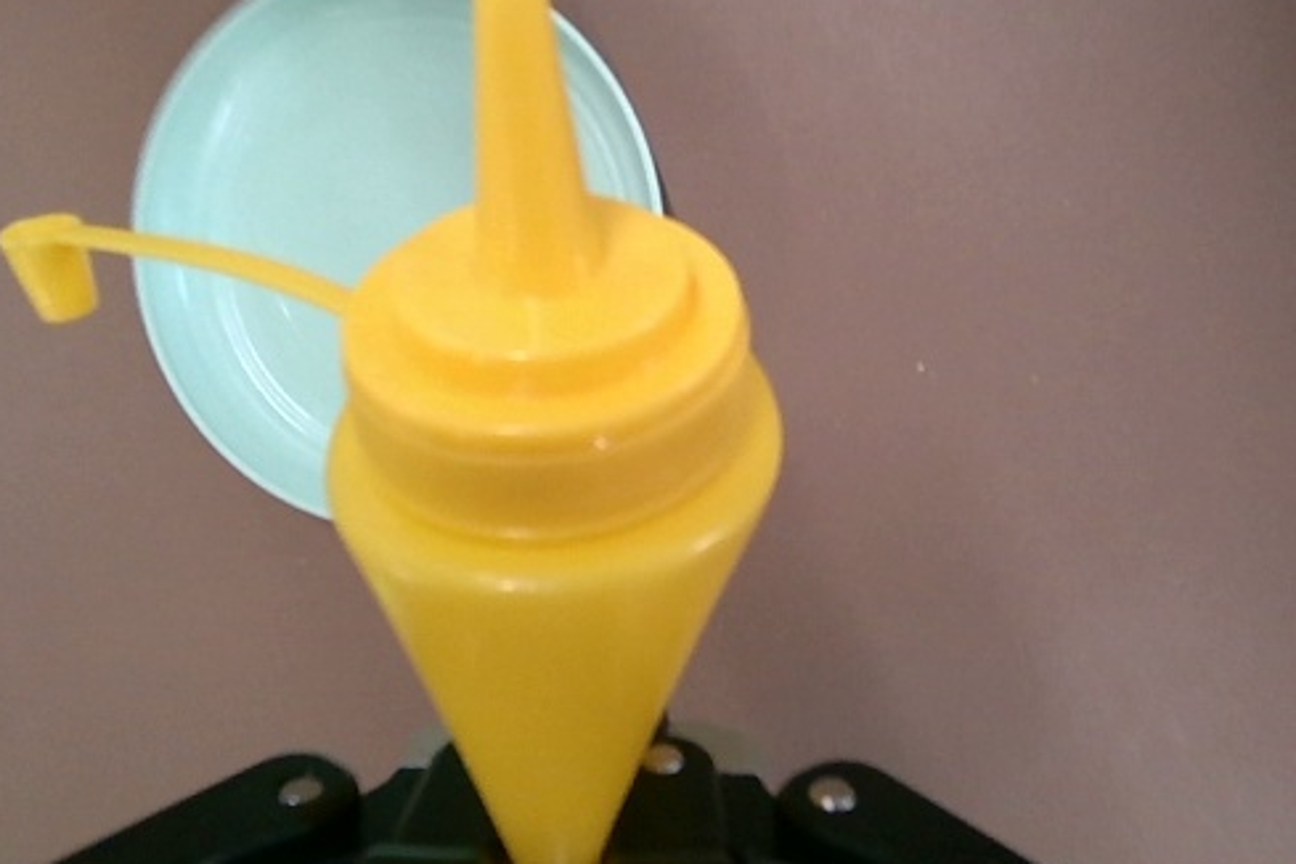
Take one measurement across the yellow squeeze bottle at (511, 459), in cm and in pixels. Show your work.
True size ≈ 4.2 cm
Edges: (342, 541), (750, 344)
Size in pixels = sqrt((750 - 342)^2 + (541 - 344)^2) = 453 px
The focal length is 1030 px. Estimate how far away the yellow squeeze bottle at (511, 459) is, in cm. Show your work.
Depth = focal length * true size / size in pixels = 1030 * 4.2 / 453 = 9.5 cm
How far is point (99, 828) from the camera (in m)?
0.42
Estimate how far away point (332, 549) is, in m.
0.39
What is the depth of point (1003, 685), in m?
0.34
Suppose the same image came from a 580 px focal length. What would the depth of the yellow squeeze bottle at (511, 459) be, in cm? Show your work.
Depth = focal length * true size / size in pixels = 580 * 4.2 / 453 = 5.4 cm
